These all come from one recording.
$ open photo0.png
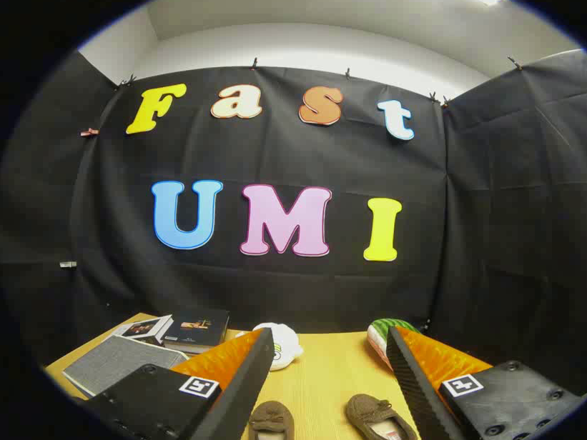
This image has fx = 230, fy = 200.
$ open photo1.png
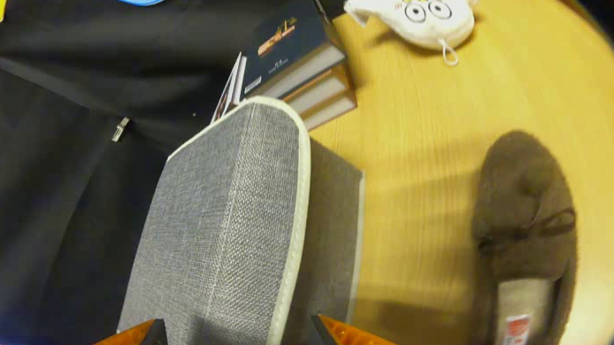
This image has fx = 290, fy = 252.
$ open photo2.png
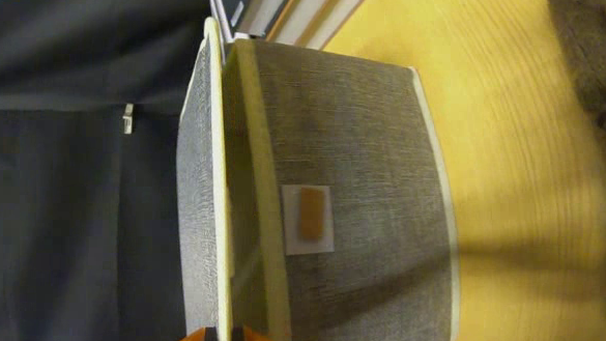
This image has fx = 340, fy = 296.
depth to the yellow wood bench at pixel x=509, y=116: 0.221 metres
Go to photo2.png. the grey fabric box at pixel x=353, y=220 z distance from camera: 0.194 metres
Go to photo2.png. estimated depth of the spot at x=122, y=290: 0.864 metres
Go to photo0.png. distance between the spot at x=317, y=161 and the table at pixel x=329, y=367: 0.882 metres
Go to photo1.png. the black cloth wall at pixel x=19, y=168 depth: 0.634 metres
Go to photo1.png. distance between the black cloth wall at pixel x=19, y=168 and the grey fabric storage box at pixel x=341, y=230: 1.074 metres
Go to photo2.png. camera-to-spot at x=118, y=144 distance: 0.999 metres
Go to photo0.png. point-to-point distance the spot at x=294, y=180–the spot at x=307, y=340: 0.710 metres
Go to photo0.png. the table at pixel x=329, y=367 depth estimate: 0.532 metres
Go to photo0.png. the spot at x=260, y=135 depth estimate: 0.967 metres
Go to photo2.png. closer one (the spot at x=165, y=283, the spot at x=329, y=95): the spot at x=329, y=95
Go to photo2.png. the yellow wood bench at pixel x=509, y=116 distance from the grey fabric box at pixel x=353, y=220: 0.154 metres
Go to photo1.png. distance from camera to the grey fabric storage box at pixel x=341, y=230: 0.278 metres
